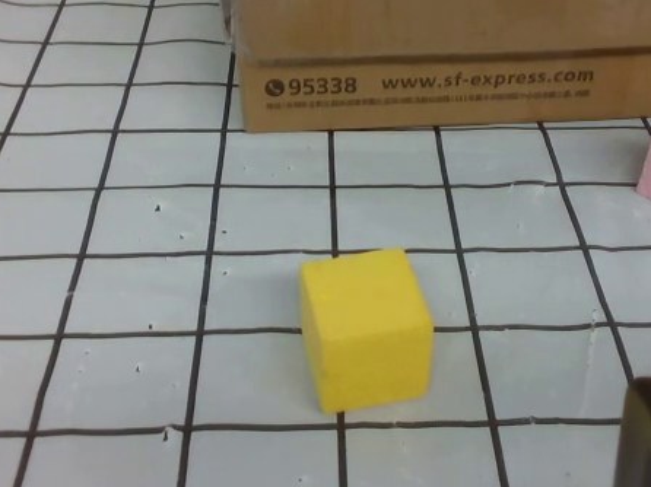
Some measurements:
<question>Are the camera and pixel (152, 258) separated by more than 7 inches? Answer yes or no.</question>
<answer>yes</answer>
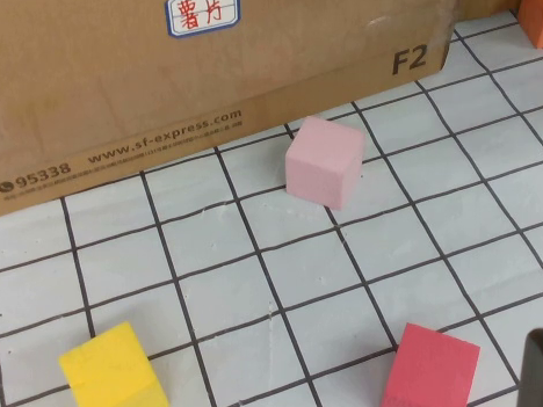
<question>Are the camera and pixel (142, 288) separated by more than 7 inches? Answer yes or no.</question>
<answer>yes</answer>
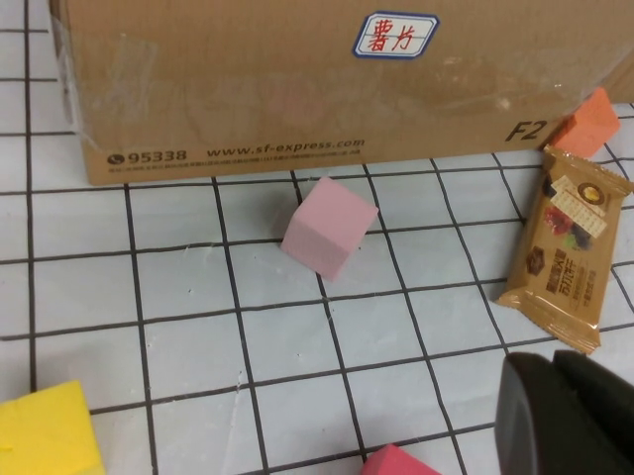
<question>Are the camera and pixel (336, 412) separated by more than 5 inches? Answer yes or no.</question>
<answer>yes</answer>
